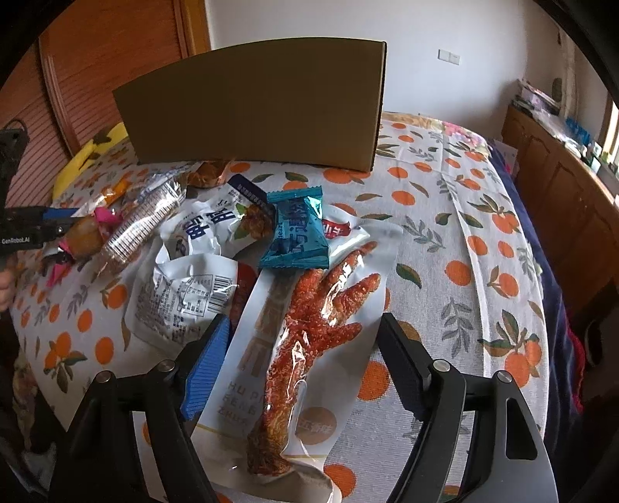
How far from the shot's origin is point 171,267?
12.3cm

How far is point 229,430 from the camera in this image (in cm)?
8.7

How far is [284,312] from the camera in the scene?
0.113m

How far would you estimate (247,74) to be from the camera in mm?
149

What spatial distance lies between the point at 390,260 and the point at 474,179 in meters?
0.175

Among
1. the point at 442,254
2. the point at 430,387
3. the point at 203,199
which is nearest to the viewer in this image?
the point at 430,387

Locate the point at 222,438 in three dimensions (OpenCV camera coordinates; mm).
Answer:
(-38, 87, 85)

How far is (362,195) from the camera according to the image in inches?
7.34

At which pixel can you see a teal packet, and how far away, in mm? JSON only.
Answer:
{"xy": [298, 236], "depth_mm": 129}

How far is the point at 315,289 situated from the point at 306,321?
0.69 inches

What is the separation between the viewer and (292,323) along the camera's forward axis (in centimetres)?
10.9

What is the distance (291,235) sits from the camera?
0.131m

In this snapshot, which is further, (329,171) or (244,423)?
(329,171)

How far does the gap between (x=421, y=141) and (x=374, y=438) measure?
1.039 ft

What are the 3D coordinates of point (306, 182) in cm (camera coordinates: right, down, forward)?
(0.3, -6.4, 20.0)

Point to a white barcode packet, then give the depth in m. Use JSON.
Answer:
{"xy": [185, 298], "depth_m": 0.115}

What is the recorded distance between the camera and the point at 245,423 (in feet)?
0.291

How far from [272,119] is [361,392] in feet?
0.690

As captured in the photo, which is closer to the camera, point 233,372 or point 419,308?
point 233,372
